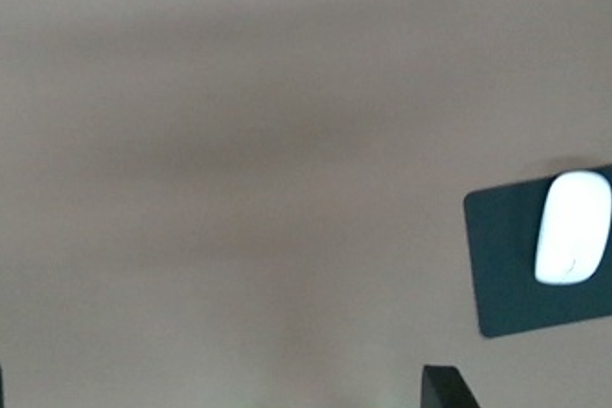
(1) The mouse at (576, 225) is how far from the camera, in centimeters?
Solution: 62.0 centimeters.
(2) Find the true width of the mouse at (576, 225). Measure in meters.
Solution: Maybe 0.061 meters.
